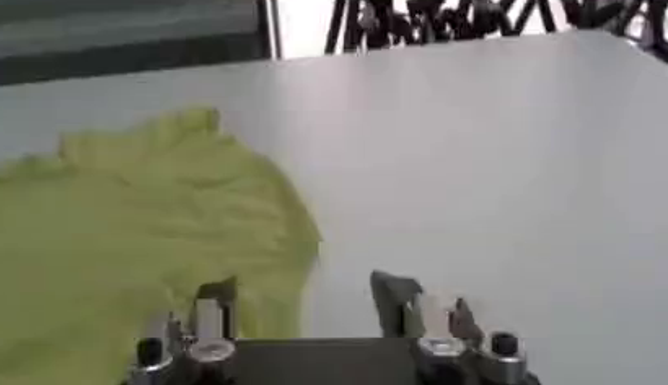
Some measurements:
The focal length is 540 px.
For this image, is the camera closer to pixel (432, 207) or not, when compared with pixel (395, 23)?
yep
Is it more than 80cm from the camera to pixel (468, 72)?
nope
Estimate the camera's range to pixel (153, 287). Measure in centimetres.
31.4
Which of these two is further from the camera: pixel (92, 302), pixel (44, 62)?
pixel (44, 62)
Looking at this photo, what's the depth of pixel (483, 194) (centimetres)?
38.2
